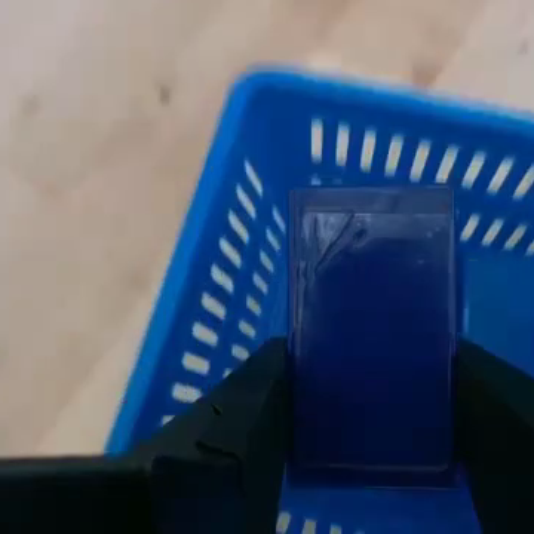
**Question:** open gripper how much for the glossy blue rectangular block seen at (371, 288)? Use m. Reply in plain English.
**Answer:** Edge to edge, the glossy blue rectangular block seen at (371, 288) spans 0.030 m.

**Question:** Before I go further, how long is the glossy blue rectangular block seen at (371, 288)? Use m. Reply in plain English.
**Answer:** Measured along its longest side, the glossy blue rectangular block seen at (371, 288) is about 0.056 m.

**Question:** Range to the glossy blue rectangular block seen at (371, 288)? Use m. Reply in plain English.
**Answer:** Measured from the camera, the glossy blue rectangular block seen at (371, 288) is 0.090 m away.

